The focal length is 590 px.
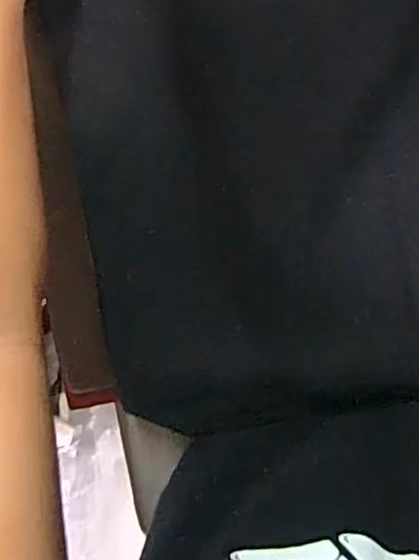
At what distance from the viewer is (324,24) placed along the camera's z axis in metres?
0.447

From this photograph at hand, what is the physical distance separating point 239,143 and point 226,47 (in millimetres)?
79

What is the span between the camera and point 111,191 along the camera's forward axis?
488 millimetres

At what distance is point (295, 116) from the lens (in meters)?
0.469

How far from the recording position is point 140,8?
0.455 meters

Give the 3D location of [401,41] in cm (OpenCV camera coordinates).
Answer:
(15.5, -19.4, 43.7)

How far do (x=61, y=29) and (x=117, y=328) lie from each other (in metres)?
0.238

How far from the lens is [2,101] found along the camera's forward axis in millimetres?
370

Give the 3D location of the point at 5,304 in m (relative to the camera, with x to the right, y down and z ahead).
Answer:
(-0.104, 0.009, 0.341)

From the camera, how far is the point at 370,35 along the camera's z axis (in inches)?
17.37

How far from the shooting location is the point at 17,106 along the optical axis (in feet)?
1.246

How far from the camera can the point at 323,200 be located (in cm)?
47.7

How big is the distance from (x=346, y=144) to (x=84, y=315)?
250mm

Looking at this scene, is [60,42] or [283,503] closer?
[283,503]

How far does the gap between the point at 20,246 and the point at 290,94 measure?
0.791 ft

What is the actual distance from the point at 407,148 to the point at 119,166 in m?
0.234

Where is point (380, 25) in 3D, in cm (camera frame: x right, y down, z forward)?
(13.8, -20.7, 43.8)

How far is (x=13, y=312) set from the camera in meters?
0.343

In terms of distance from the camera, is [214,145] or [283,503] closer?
[283,503]

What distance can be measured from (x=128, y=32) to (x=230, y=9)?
0.083m
